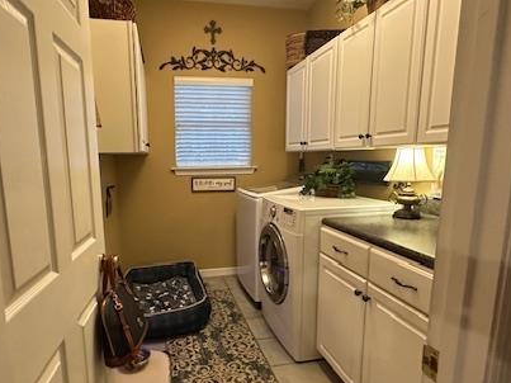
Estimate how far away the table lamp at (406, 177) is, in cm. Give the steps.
Opposite edges: (423, 145), (394, 217)
Real size ≈ 42.3 cm
Apparent size = √((423 − 394)² + (217 − 145)²) = 78 px
Focal length ≈ 330 px
Depth = focal length × real size / apparent size = 330 × 42.3 / 78 = 179.0 cm
